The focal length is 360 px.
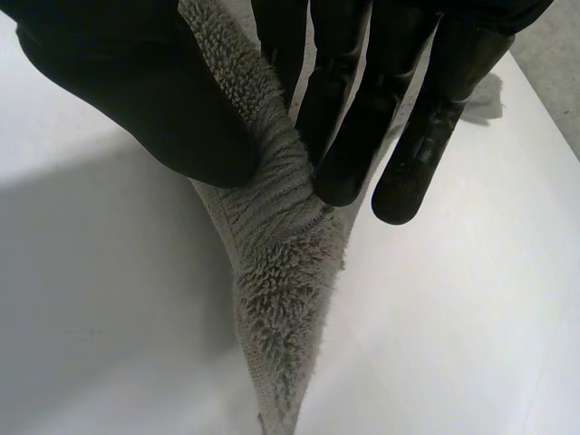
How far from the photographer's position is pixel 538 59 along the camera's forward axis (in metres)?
0.517

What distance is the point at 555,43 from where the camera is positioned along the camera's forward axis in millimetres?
497

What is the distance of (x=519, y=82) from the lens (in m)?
0.512

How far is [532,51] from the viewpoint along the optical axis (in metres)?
0.518

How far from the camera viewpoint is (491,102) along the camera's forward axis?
1.505 ft

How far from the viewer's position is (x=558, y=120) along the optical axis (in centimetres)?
52.9
